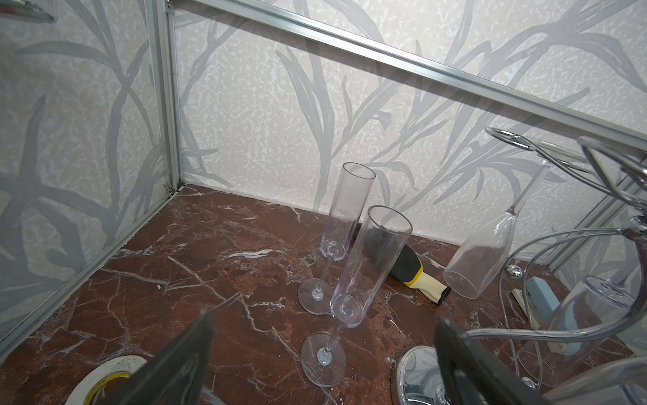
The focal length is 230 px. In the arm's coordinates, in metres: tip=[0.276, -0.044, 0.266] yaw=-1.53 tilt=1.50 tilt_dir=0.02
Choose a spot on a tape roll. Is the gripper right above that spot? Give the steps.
Tape roll: at (105, 376)
Where the gripper would land: below the image
Offset right in the image ≈ -0.184 m
Offset up in the image ≈ 0.076 m
Image right, in the arm's axes = (cos(yaw), sin(yaw)) = (cos(-1.53), sin(-1.53)) = (0.041, -0.999)
Image up, in the arm's axes = (-sin(yaw), cos(yaw)) = (0.999, 0.041)
Move = offset right × image right + offset up × image up = -0.184 × (0.041, -0.999) + 0.076 × (0.999, 0.041) = (0.068, 0.187) m
Goal = tip + move = (0.276, -0.044) + (0.068, 0.187) = (0.344, 0.143) m
Length of the move = √(0.068² + 0.187²) = 0.199 m
Lined up (within 0.02 m)? 0.199 ≥ 0.02, so no
